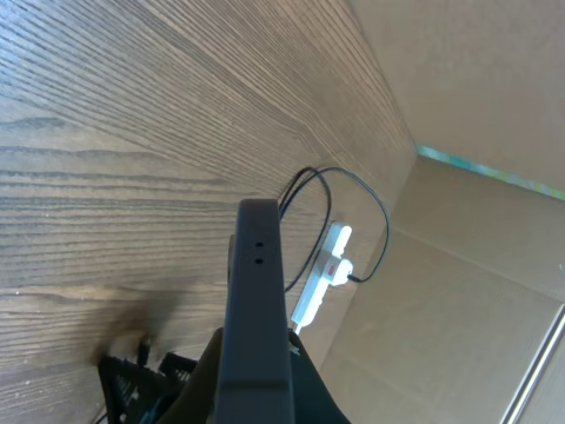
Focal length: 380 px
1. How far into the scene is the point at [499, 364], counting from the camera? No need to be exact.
91 centimetres.
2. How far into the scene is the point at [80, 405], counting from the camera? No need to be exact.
35 centimetres.
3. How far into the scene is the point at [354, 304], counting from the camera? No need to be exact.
108 centimetres.
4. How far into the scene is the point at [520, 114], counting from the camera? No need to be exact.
59 centimetres.
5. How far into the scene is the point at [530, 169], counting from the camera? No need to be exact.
80 centimetres.
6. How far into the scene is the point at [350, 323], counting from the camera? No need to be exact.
108 centimetres.
